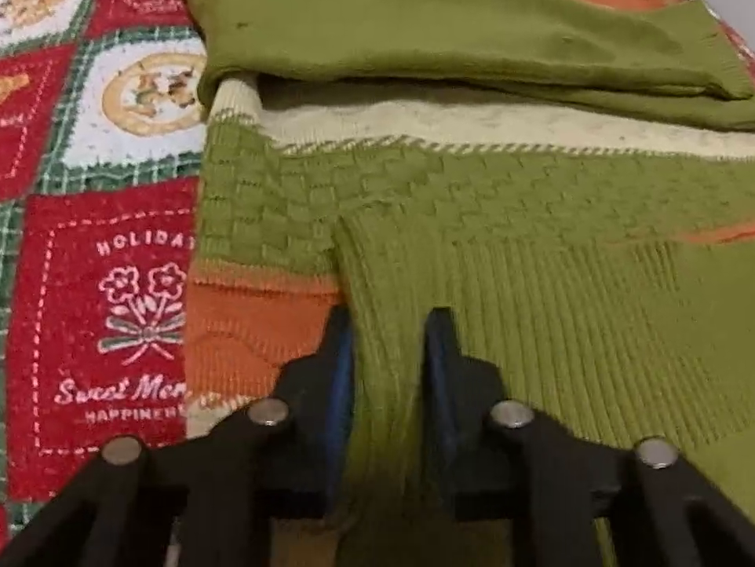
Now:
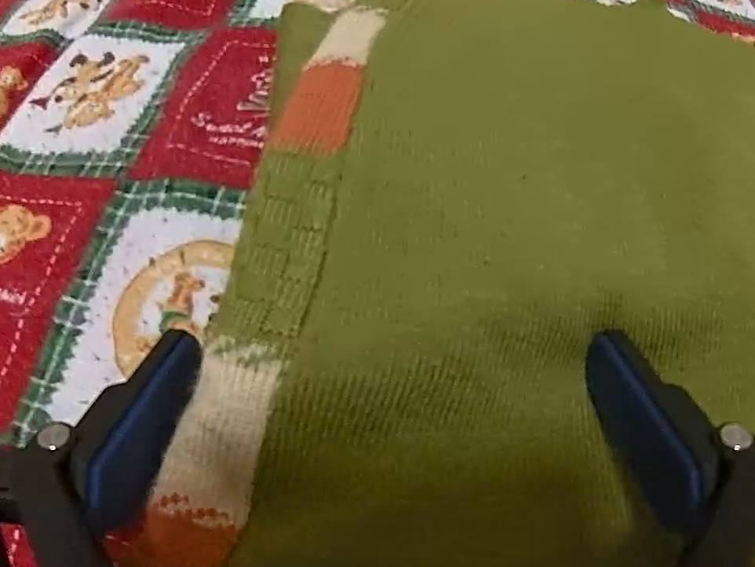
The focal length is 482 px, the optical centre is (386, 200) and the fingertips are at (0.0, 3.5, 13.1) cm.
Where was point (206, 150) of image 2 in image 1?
[139, 15]
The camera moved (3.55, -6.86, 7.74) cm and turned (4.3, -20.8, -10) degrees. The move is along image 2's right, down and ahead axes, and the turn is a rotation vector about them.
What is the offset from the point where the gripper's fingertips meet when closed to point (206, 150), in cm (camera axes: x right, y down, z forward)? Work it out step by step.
Match in image 1: (139, 15)
Lens distortion: too large to triangulate
Depth by eye ≈ 15.5 cm
Right of the camera ≈ -6.1 cm
Down from the camera ≈ -1.7 cm
From the fingertips = (right, down, depth) - fingertips = (-6.1, -1.7, 15.5) - (0.0, 3.5, 13.1) = (-6.1, -5.2, 2.4) cm
Would the fingertips close on that exact spot? no
